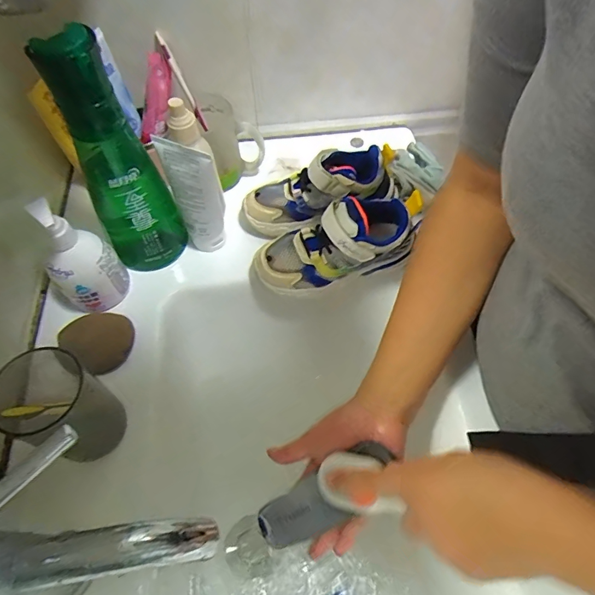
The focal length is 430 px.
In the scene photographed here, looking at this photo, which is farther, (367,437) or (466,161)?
(367,437)

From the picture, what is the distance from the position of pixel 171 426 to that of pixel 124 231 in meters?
0.228

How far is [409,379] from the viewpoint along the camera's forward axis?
389 millimetres

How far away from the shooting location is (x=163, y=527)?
28.3 centimetres

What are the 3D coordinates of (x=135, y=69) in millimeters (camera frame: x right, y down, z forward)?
(-189, -265, 496)

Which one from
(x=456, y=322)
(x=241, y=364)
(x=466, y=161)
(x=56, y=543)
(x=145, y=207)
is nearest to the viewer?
(x=56, y=543)

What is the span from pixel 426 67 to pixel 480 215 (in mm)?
311

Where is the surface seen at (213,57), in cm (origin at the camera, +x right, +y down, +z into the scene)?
(-10.1, -29.0, 51.4)

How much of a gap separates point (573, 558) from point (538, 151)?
0.775ft

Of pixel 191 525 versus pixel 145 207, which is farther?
pixel 145 207

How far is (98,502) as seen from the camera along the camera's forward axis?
412mm

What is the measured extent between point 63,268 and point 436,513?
1.274 feet

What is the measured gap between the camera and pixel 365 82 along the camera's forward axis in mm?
562

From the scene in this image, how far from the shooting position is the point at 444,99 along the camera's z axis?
584 millimetres

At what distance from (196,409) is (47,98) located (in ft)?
1.200

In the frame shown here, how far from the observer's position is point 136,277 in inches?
19.48

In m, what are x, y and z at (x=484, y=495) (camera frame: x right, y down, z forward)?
(0.128, 0.136, 0.292)

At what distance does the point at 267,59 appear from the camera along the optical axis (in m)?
0.527

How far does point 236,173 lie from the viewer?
1.816 ft

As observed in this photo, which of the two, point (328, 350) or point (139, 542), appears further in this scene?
point (328, 350)

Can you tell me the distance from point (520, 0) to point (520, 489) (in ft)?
0.942

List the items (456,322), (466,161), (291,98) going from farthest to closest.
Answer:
(291,98), (456,322), (466,161)

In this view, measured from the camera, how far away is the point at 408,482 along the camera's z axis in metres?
0.327
